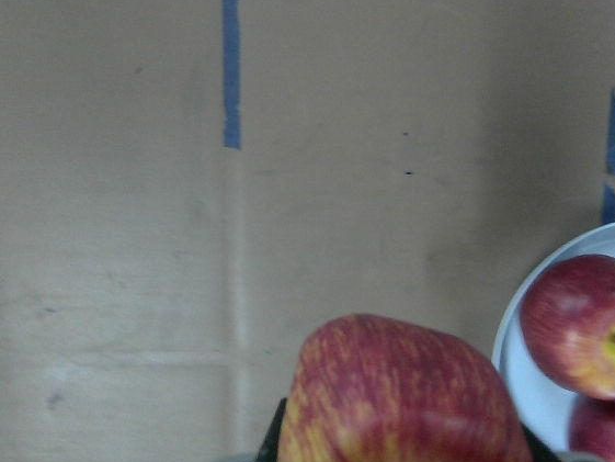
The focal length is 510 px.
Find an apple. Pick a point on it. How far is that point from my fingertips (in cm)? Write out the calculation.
Where the fingertips would meet: at (390, 424), depth ≈ 16.0 cm
Apple: at (400, 415), depth ≈ 11.1 cm
Ahead = object depth - fingertip depth = 11.1 - 16.0 = -4.9 cm
Right of the fingertips ≈ -0.2 cm
Down from the fingertips ≈ -2.0 cm
Distance = √(ahead² + right² + down²) = √((-4.9)² + (-0.2)² + (-2.0)²) = 5.3 cm
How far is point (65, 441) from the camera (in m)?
0.330
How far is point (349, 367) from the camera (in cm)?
12.5
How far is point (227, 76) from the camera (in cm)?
30.2
